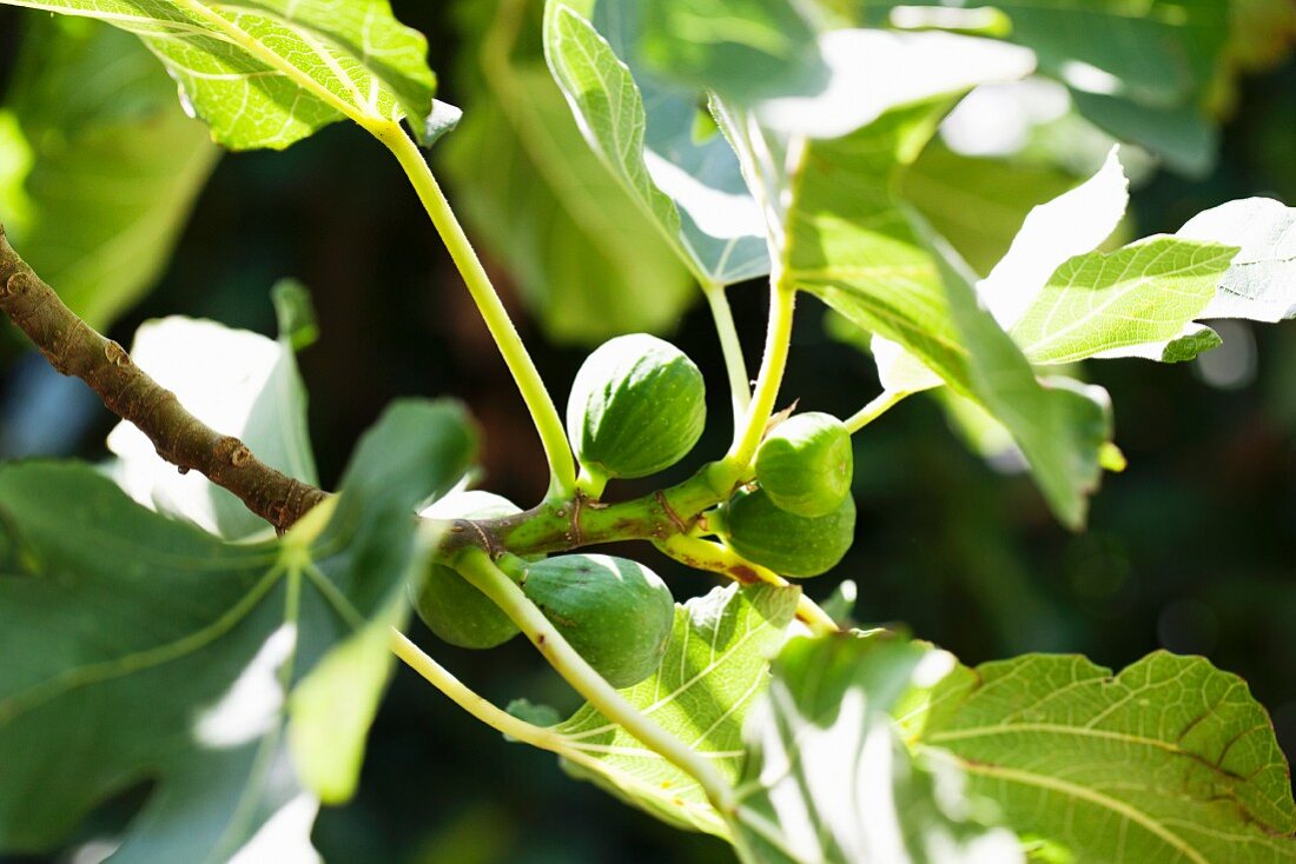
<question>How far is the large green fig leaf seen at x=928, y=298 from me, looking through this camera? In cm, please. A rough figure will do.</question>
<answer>The camera is 43 cm from the large green fig leaf seen at x=928, y=298.</answer>
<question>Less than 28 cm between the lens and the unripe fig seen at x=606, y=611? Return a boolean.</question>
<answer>False</answer>
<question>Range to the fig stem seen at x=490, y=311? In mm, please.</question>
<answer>The camera is 490 mm from the fig stem seen at x=490, y=311.</answer>
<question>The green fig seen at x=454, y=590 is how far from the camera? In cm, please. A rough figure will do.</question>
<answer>Approximately 48 cm.</answer>
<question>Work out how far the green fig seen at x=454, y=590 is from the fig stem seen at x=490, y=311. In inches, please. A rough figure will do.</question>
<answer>It comes to 3 in.</answer>
